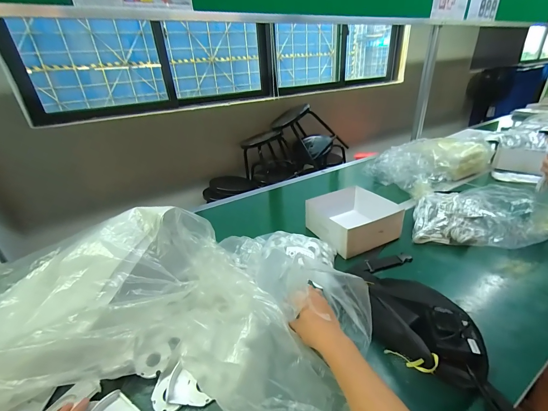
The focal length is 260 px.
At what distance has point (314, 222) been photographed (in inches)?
31.05

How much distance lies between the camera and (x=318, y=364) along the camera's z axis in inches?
16.57

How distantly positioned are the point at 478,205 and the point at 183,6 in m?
1.03

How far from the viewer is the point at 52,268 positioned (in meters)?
0.48

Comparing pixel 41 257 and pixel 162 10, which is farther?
pixel 162 10

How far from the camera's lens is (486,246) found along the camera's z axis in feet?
2.34

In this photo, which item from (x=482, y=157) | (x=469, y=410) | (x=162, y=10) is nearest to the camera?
(x=469, y=410)

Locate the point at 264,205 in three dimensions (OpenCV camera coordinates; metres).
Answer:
(-0.042, -0.001, 1.129)

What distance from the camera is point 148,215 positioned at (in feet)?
1.81

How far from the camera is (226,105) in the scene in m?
1.90

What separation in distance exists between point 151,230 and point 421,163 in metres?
1.02

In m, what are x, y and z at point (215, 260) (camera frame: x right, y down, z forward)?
(-0.115, 0.110, 0.513)

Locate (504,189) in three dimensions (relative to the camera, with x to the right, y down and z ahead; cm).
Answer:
(64.2, -4.4, 72.0)

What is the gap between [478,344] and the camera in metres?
0.43

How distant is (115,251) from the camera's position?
496 millimetres

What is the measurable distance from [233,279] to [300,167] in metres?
1.82

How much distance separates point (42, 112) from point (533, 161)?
238.1cm

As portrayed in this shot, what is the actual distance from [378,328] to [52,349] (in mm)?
525

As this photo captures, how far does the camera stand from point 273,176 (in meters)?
2.22

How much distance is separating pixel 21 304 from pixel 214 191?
1473 millimetres

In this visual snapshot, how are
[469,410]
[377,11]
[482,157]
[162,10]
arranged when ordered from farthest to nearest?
[377,11] → [482,157] → [162,10] → [469,410]

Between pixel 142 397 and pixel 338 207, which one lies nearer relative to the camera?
pixel 142 397

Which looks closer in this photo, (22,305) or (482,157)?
(22,305)
